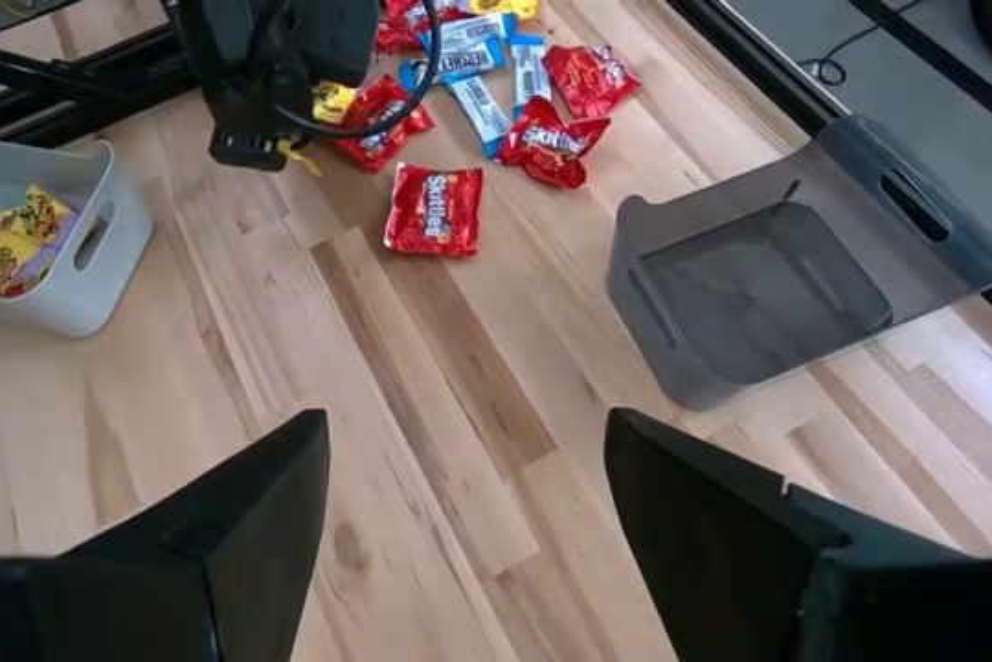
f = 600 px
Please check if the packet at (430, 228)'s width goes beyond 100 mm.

Nope.

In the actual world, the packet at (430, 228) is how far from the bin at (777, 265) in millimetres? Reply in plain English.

About 260 mm, straight-line.

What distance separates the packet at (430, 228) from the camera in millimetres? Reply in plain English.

It's roughly 466 mm from the lens.

